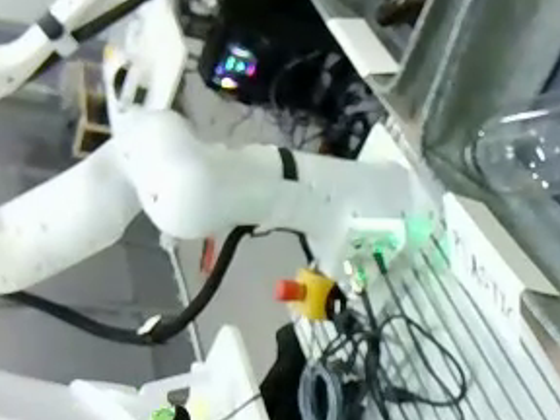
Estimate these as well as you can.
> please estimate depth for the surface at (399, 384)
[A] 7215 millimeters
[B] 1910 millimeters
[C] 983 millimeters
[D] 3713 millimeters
C
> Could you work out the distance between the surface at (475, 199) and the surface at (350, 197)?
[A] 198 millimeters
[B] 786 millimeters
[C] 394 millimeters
C
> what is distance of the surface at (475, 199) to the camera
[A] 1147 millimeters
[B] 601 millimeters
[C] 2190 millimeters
B
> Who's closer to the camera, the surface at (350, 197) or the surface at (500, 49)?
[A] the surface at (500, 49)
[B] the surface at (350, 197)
A
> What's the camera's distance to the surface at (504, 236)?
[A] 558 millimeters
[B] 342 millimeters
A
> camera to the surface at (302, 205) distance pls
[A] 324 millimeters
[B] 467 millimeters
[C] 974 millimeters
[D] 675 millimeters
C
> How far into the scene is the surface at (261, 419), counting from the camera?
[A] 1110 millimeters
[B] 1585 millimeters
A
